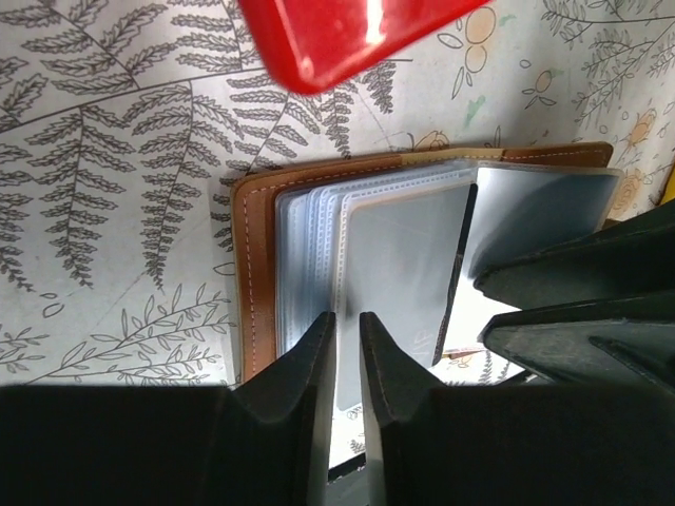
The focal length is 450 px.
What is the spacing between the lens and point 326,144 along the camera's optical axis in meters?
0.135

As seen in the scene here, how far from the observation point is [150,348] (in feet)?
0.452

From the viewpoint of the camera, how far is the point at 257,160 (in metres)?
0.127

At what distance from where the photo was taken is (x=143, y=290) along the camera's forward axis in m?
0.128

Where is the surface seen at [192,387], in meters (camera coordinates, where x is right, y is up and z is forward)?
(-0.011, -0.010, 0.035)

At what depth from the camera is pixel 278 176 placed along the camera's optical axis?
0.420 ft

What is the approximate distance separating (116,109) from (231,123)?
0.088 ft

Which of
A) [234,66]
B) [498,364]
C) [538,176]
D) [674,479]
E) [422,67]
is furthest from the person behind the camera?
[498,364]

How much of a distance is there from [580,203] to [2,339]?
0.206m

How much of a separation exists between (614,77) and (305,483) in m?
0.207

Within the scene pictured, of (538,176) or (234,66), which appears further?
(538,176)

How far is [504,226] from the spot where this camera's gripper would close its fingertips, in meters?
0.075

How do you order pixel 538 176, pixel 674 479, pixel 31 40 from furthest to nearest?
pixel 538 176 → pixel 31 40 → pixel 674 479

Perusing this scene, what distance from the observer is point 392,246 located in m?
0.151

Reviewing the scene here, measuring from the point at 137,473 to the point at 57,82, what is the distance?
94 mm

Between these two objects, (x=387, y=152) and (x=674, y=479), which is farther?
(x=387, y=152)

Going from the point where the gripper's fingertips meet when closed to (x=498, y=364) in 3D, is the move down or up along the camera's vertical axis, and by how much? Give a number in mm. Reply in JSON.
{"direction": "down", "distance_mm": 45}

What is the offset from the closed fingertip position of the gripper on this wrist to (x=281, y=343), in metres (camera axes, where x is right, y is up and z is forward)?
(-0.022, -0.009, 0.001)

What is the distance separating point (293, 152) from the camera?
0.430 feet

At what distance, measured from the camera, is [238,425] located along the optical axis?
0.041 meters

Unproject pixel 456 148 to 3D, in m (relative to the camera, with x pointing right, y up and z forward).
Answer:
(0.043, 0.038, 0.162)

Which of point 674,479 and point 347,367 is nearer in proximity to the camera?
point 674,479

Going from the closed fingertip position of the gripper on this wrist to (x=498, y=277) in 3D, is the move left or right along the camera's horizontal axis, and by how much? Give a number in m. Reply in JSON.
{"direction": "right", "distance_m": 0.061}

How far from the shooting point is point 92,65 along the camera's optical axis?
9.8cm

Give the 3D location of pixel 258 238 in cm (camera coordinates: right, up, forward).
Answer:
(-2.2, 0.4, 13.0)

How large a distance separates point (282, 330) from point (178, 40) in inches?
3.43
